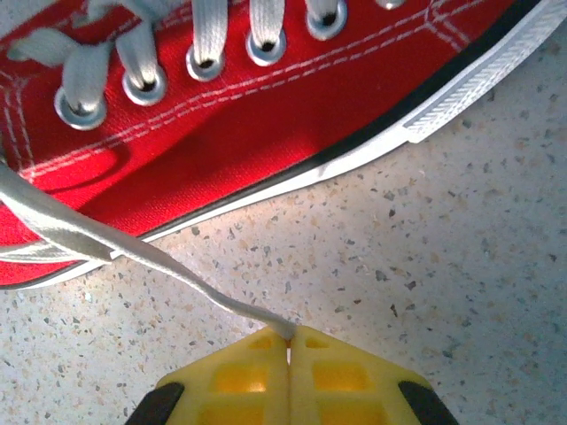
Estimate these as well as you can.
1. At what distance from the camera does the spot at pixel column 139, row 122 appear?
3.2 inches
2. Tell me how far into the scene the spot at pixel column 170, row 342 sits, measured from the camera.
5.5 inches
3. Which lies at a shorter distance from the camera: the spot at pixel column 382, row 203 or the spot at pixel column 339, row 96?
the spot at pixel column 339, row 96
